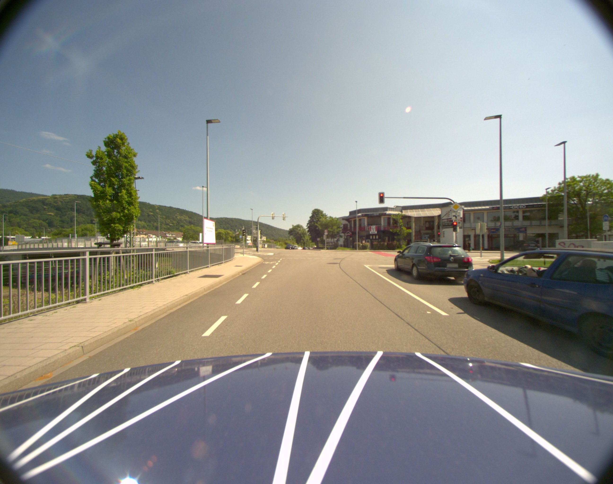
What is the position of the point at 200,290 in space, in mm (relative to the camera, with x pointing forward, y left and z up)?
(7431, 3687, -1574)

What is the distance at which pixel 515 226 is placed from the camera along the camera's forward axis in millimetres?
36935

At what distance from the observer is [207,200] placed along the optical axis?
13.3 m

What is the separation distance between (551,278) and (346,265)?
1158 cm

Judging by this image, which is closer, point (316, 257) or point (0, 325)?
point (0, 325)

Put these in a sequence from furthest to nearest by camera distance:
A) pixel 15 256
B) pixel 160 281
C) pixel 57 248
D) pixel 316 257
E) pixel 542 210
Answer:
pixel 15 256 → pixel 57 248 → pixel 542 210 → pixel 316 257 → pixel 160 281

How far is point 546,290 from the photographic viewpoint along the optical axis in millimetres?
3448

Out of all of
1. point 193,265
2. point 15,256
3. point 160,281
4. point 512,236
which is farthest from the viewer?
point 15,256

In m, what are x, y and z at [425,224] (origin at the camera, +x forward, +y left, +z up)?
(47.37, -25.98, 4.30)

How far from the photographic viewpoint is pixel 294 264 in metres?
16.2

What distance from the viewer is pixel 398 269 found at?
10967mm

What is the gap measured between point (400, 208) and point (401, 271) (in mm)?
38484

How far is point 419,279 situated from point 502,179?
10.4 meters

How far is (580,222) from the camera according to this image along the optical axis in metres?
31.5

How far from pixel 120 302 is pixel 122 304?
44 cm

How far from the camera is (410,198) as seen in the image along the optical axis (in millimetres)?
18759

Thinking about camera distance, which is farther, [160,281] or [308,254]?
[308,254]

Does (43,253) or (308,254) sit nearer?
(308,254)

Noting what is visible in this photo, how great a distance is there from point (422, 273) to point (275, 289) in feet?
17.7

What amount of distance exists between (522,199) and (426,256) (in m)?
43.9

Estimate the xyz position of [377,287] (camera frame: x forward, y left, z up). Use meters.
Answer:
(7.74, -2.49, -1.55)

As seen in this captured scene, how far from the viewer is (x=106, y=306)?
554 centimetres

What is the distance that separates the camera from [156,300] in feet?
19.9
